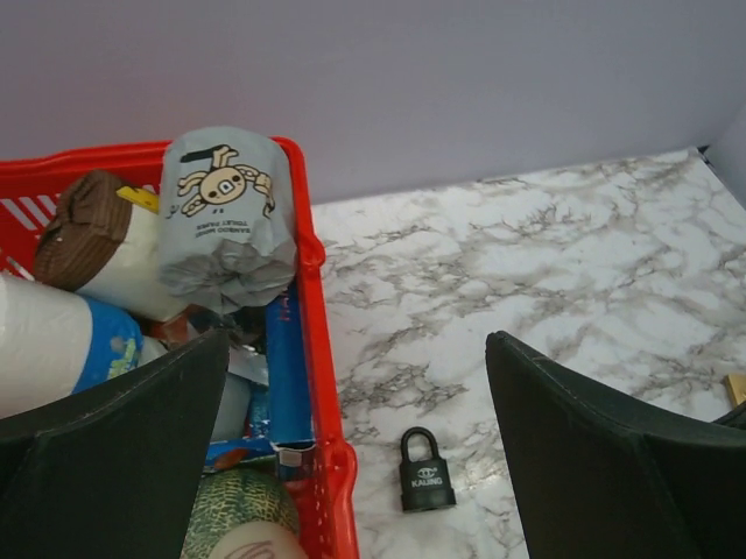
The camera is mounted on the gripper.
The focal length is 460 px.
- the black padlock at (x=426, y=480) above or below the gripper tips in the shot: Below.
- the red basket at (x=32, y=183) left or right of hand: Left.
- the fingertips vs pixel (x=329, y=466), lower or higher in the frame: Higher.
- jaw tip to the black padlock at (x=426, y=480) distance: 387 millimeters.
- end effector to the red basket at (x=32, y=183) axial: 252 millimeters.
